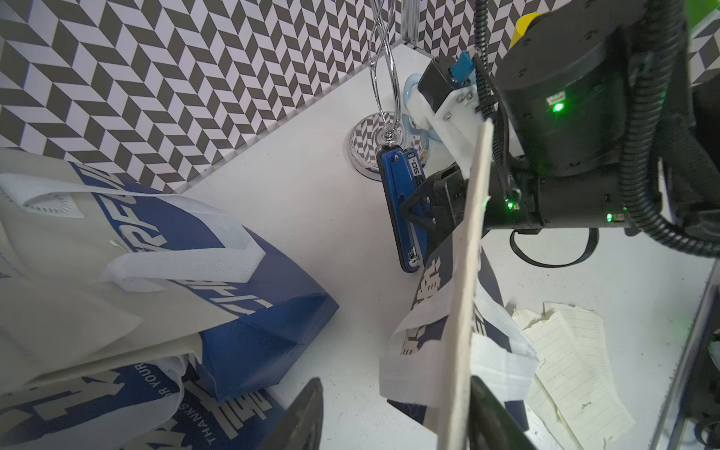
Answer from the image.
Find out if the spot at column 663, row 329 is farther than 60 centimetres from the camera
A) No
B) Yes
A
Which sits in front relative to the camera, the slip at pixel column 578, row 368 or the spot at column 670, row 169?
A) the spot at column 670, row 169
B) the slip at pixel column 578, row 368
A
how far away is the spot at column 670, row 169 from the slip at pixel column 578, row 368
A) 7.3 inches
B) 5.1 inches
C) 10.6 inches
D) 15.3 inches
C
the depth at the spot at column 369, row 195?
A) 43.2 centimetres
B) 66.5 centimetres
A
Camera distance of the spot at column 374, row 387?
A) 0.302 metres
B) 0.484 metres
A
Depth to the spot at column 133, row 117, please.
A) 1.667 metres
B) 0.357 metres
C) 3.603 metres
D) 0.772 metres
B
